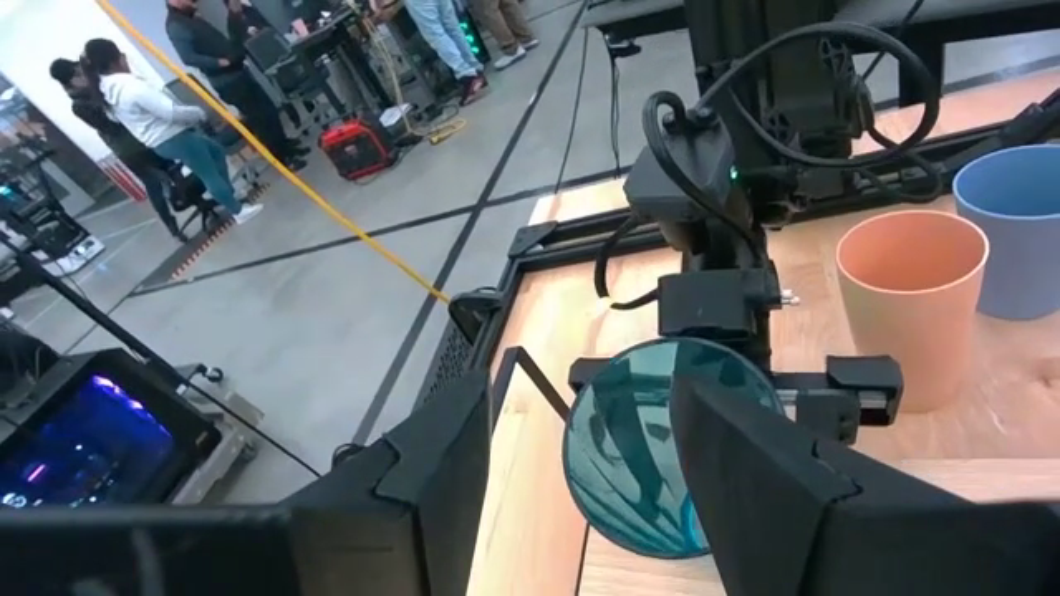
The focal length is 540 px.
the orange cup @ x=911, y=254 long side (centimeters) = 14
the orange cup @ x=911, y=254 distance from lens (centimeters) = 36
